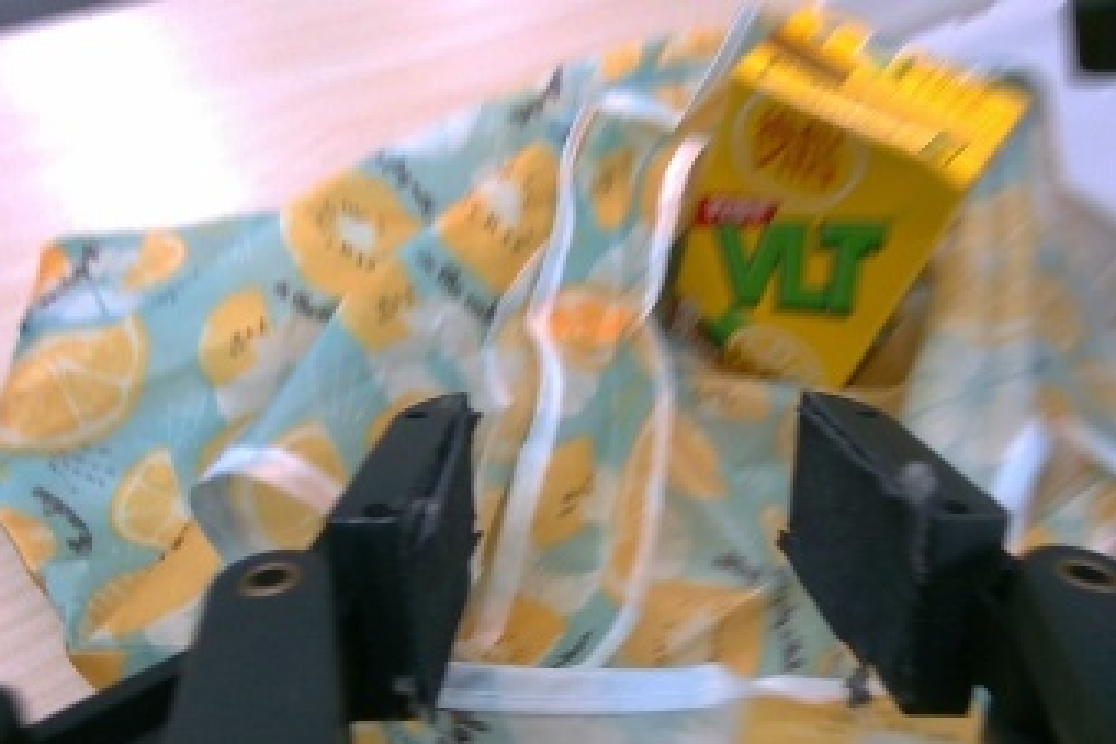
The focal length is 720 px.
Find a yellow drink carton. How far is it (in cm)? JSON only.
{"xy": [864, 130], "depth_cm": 16.2}
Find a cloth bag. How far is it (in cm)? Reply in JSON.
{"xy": [232, 340], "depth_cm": 21.2}
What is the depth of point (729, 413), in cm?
22.2
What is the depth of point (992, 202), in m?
0.203
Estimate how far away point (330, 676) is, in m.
0.054
